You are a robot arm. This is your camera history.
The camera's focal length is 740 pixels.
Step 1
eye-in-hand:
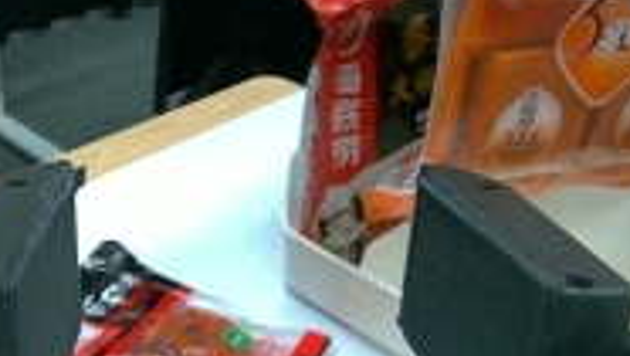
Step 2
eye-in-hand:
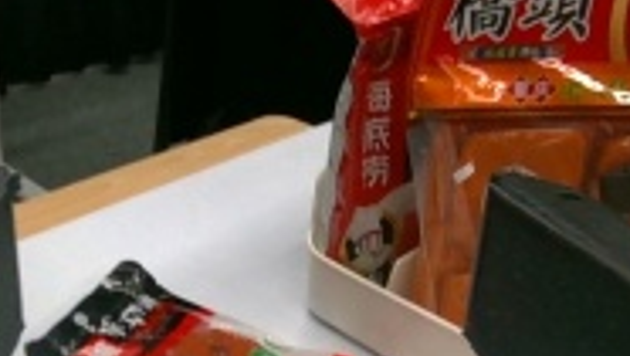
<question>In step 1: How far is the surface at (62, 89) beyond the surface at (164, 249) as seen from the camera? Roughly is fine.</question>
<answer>~1.7 m</answer>
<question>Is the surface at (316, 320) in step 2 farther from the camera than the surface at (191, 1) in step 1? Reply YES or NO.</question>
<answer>NO</answer>
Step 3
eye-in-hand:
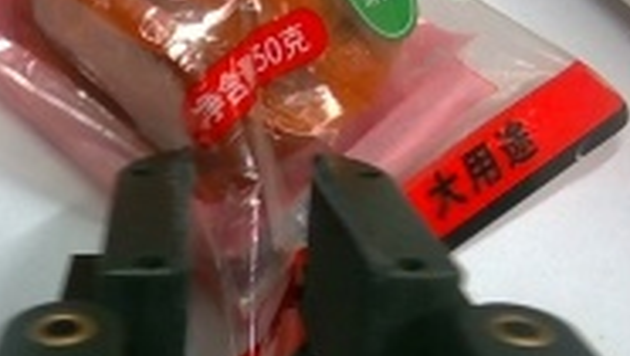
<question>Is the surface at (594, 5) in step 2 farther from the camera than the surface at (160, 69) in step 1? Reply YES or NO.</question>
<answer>NO</answer>
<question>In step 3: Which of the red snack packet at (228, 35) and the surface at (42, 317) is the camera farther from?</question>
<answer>The red snack packet at (228, 35)</answer>
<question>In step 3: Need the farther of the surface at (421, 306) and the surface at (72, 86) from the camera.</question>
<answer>The surface at (72, 86)</answer>
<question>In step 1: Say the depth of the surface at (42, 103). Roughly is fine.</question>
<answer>~2.1 m</answer>
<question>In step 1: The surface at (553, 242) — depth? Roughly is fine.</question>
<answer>~0.1 m</answer>
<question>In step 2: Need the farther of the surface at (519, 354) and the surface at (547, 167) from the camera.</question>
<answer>The surface at (547, 167)</answer>
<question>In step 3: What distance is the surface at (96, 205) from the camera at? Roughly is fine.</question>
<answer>~0.1 m</answer>
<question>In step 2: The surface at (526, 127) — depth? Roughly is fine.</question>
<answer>~0.4 m</answer>
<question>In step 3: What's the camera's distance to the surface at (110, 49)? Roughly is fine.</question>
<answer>~0.1 m</answer>
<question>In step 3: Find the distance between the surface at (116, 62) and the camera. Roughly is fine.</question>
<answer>~0.1 m</answer>
